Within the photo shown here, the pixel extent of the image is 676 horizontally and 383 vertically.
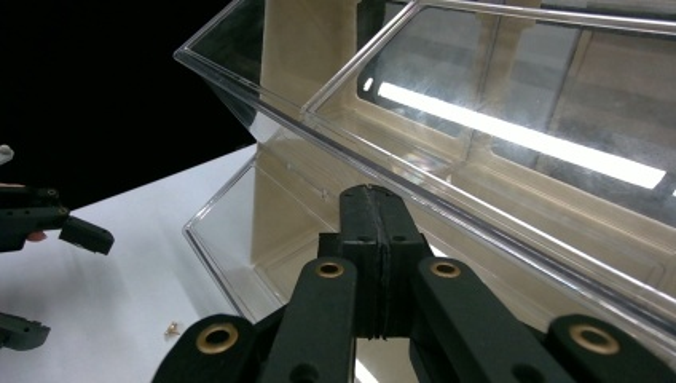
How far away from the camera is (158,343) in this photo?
0.276 meters

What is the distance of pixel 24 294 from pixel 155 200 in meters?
0.154

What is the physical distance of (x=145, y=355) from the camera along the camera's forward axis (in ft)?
0.880

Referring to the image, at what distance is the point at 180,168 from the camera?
1.359 metres

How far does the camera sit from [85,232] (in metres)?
0.293

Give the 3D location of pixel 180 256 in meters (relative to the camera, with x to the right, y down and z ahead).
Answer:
(-0.160, 0.066, 0.354)

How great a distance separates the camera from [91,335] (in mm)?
283

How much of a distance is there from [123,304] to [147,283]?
0.026 meters

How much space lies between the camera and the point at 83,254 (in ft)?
1.176

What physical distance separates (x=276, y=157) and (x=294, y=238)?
114 mm

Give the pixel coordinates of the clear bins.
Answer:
[510, 144]

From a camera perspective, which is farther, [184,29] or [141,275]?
[184,29]

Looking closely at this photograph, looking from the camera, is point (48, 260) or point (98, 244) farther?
point (48, 260)

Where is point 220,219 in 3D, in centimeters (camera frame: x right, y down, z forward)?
(-9.5, 2.3, 28.3)

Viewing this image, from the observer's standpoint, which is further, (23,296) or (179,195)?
(179,195)

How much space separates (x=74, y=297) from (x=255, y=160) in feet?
0.713

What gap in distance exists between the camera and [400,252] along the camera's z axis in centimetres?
8.1

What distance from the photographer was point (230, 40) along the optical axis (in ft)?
0.680
